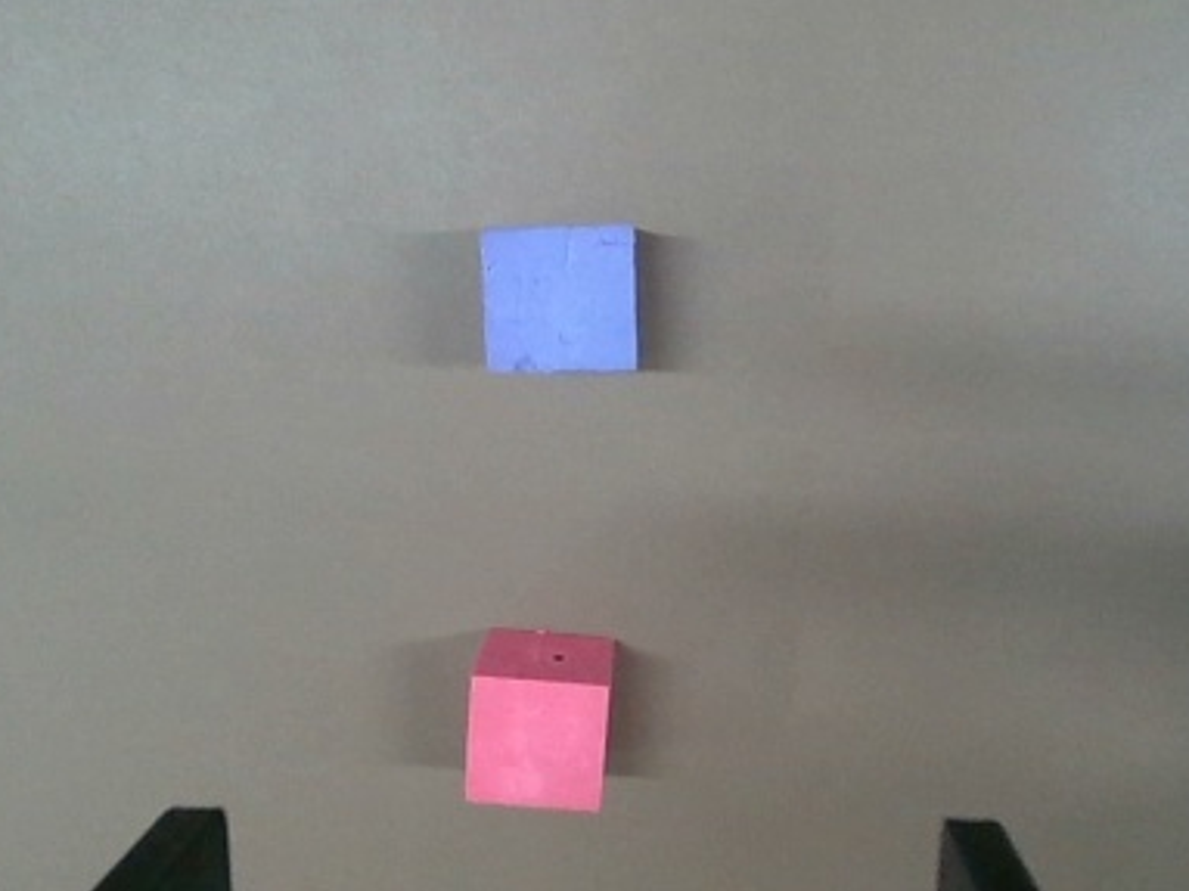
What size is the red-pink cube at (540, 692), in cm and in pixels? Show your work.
Real span ≈ 7.9 cm
Endpoints: (530, 804), (546, 631)
Span in pixels = √((546 − 530)² + (804 − 631)²) = 174 px
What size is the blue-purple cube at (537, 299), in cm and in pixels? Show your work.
Real span ≈ 6.0 cm
Endpoints: (485, 299), (634, 299)
Span in pixels = 634 − 485 = 149 px
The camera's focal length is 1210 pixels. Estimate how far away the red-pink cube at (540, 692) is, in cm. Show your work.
Depth = focal length × real span ÷ span in pixels = 1210 × 7.9 ÷ 174 = 54.9 cm
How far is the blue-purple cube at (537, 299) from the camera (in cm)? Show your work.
Depth = focal length × real span ÷ span in pixels = 1210 × 6.0 ÷ 149 = 48.7 cm
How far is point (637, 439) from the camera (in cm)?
55.9
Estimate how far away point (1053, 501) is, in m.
0.57
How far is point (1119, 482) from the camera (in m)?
0.56
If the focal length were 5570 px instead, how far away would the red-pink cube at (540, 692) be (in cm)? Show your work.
Depth = focal length × real span ÷ span in pixels = 5570 × 7.9 ÷ 174 = 252.9 cm
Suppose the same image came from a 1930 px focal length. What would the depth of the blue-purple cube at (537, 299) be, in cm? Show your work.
Depth = focal length × real span ÷ span in pixels = 1930 × 6.0 ÷ 149 = 77.7 cm
